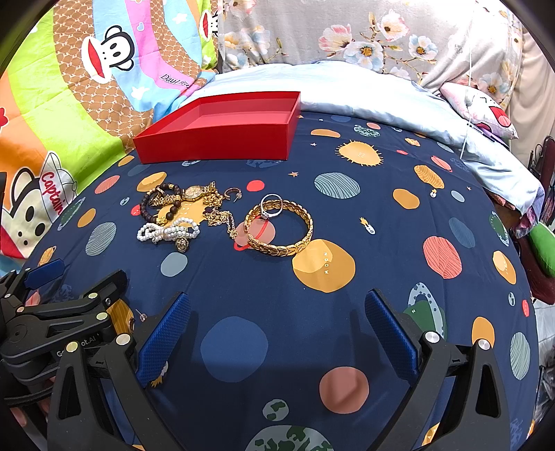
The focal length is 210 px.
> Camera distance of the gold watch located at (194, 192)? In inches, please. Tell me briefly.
8.4 inches.
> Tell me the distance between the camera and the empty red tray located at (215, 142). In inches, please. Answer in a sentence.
The empty red tray located at (215, 142) sits about 9.8 inches away.
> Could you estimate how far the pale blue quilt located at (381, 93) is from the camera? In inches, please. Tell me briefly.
It's about 22.1 inches away.
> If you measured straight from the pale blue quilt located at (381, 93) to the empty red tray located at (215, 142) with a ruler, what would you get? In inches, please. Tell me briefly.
25.6 inches or so.
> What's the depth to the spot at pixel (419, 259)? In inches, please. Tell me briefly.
Close to 6.0 inches.
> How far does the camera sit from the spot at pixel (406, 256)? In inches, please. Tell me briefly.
6.1 inches or so.
